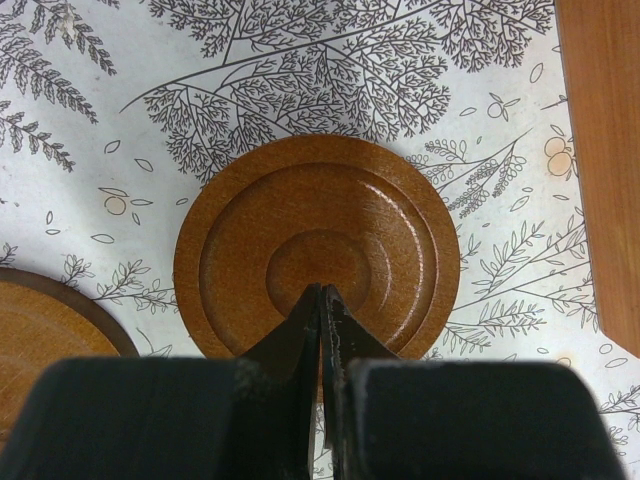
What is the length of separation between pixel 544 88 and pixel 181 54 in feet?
0.44

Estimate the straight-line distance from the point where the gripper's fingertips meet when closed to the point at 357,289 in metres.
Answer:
0.01

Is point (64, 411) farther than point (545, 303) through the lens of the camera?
No

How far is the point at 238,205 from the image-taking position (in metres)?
0.14

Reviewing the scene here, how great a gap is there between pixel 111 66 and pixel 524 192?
0.532 ft

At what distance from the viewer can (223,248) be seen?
144 mm

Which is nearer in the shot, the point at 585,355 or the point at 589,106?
the point at 589,106

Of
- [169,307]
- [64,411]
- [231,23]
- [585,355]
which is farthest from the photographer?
[585,355]

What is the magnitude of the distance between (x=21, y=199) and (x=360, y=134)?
0.13 metres

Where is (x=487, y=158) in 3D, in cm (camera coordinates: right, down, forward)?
(6.5, -3.4, 15.4)

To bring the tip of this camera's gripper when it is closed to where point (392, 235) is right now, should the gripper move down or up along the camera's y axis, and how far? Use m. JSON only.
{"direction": "up", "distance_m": 0.022}

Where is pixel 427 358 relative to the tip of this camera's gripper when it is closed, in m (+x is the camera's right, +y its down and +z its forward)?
(0.048, 0.033, 0.029)

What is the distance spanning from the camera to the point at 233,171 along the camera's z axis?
5.31 inches

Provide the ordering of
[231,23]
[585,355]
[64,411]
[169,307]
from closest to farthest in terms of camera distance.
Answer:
[64,411]
[231,23]
[169,307]
[585,355]

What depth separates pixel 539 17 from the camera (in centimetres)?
14.1

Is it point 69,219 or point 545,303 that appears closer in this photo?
point 69,219

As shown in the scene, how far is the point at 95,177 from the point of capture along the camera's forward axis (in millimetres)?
141

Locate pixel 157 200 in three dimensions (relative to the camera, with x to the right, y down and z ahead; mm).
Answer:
(-62, -17, 146)

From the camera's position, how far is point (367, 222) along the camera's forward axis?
0.480 feet

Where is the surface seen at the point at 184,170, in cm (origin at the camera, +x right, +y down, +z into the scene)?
(-5.1, -2.7, 14.4)

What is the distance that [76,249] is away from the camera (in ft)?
0.49

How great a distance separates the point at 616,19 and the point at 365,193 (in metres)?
0.09

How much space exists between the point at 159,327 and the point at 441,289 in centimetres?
11.6

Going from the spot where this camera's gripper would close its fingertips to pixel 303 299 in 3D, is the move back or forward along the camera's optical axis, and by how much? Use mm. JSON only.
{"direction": "back", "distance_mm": 25}

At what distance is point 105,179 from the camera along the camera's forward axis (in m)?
0.14

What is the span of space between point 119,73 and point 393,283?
4.87 inches

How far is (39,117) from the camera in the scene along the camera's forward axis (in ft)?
0.44
